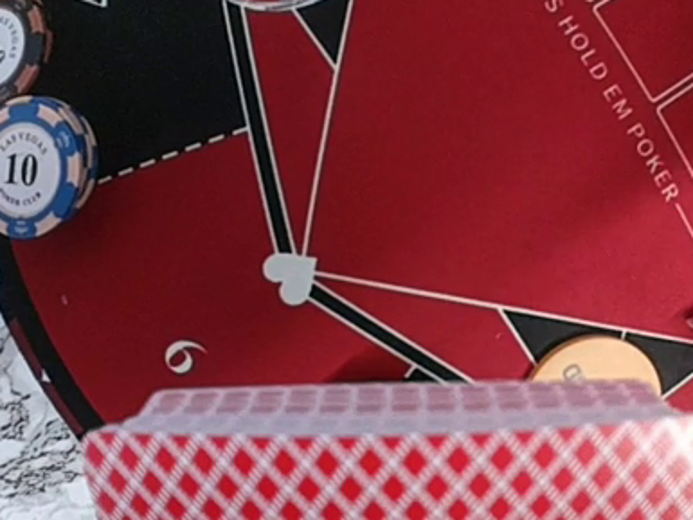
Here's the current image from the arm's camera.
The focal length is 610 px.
Checking point 33,148 against point 371,400, the farther from the camera turns out to be point 33,148.
Point 155,218 sits 0.180 metres from the camera.
The z-distance from the camera to point 643,245 is 0.174 metres.
The depth of point 551,225 is 0.175 metres.
